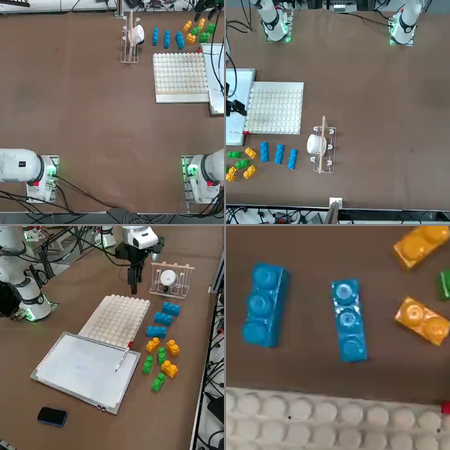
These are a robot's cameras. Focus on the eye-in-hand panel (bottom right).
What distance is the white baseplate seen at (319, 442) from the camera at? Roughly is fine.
40cm.
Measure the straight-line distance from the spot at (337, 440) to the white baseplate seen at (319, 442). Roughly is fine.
2cm.
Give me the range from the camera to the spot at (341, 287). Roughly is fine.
38cm.
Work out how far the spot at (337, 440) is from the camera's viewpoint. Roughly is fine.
40cm.
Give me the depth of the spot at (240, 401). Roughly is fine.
41cm.
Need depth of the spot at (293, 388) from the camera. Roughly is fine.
44cm.
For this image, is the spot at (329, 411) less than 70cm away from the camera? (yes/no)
Yes.
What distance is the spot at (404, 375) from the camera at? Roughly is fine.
42cm.
